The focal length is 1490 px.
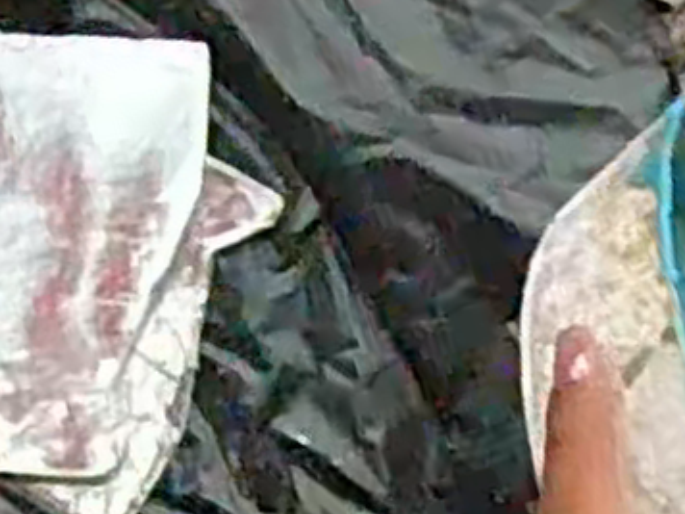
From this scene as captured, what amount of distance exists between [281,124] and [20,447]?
0.394 ft

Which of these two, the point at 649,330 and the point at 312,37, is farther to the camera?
the point at 312,37

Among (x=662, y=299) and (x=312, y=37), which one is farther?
(x=312, y=37)

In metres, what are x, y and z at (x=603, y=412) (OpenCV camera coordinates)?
(0.047, 0.028, 0.270)

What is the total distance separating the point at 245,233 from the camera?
43.7cm

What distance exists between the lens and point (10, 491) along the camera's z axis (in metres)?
0.43

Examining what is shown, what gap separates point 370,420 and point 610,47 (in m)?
0.13

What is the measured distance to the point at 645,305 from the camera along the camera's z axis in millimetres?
283

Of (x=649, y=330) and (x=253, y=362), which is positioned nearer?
(x=649, y=330)

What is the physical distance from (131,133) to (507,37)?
11.5 cm

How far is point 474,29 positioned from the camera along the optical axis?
1.459 ft

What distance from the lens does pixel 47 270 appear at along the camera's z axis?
0.44 metres

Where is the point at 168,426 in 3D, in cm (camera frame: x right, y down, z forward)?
(-5.0, 4.9, 43.3)

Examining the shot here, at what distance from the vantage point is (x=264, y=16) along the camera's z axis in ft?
1.45

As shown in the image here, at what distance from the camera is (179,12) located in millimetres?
443

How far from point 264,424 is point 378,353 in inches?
1.53

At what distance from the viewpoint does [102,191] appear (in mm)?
436

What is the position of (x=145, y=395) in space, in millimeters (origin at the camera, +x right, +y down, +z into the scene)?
(-57, 40, 432)

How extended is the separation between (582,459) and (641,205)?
0.196 ft

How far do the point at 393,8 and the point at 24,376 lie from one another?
0.15 metres

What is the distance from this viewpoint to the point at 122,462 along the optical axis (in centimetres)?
43.1
